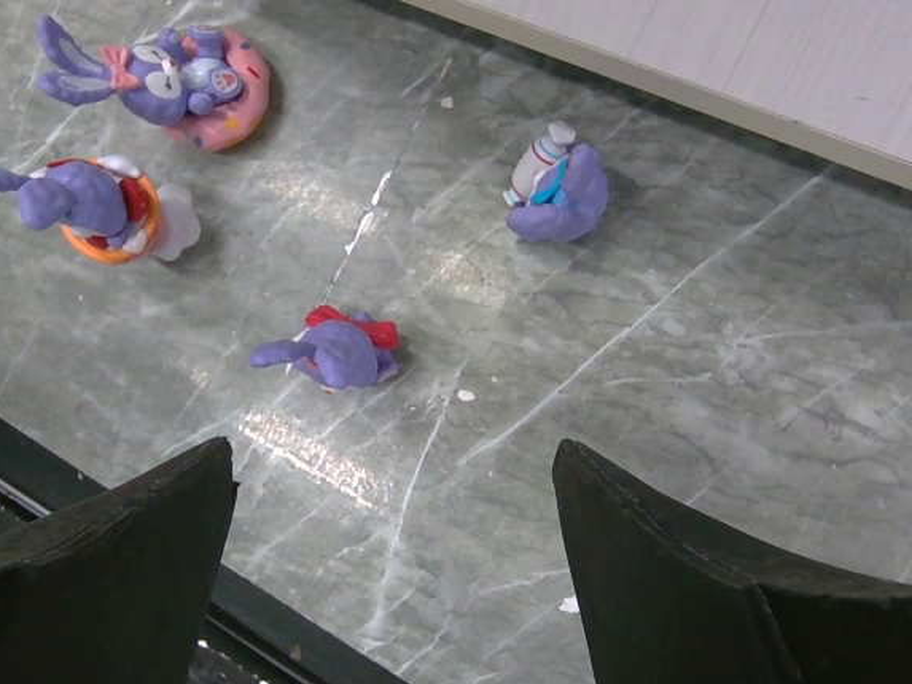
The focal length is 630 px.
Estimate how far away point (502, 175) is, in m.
0.297
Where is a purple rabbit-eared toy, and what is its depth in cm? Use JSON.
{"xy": [164, 83], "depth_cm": 28.4}
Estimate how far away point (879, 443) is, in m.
0.264
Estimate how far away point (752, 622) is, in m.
0.061
